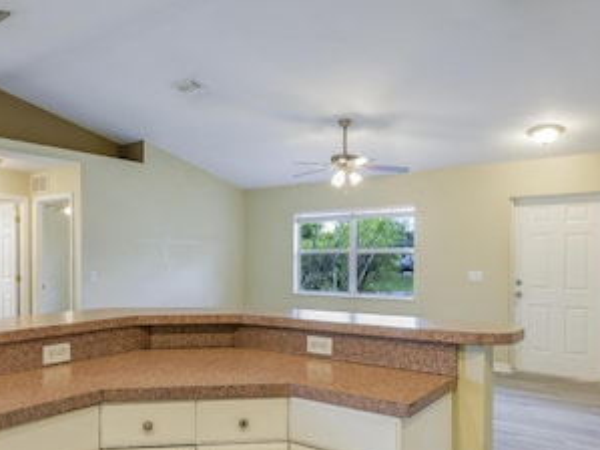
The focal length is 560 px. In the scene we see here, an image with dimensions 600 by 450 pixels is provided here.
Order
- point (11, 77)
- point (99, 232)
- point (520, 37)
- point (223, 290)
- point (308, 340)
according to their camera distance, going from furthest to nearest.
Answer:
point (223, 290)
point (99, 232)
point (11, 77)
point (520, 37)
point (308, 340)

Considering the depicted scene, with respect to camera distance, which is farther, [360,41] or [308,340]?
[360,41]

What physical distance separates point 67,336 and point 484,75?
3.68 m

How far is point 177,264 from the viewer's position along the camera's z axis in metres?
7.04

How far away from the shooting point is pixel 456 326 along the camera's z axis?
1.94 metres

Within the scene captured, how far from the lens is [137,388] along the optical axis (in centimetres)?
156

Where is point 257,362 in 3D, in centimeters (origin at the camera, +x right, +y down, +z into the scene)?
(-16, 51, 201)

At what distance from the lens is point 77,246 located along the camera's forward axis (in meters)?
5.91

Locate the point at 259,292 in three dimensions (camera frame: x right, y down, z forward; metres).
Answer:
(-0.61, 0.99, 7.97)

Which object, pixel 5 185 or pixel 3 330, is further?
pixel 5 185

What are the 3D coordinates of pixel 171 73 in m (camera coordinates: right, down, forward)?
(-1.13, -1.27, 4.91)

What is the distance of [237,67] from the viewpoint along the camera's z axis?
4.67m

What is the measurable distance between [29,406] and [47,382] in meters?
0.29

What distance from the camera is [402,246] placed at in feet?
23.3

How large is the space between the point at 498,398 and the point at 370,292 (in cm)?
251

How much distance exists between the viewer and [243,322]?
2.34 meters

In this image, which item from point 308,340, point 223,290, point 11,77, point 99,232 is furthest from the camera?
point 223,290

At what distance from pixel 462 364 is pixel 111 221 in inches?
205

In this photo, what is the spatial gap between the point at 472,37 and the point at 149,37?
2283 mm

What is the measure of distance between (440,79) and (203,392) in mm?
3650

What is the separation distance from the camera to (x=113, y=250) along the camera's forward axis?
6236 mm

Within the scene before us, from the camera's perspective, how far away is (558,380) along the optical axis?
5.84 meters
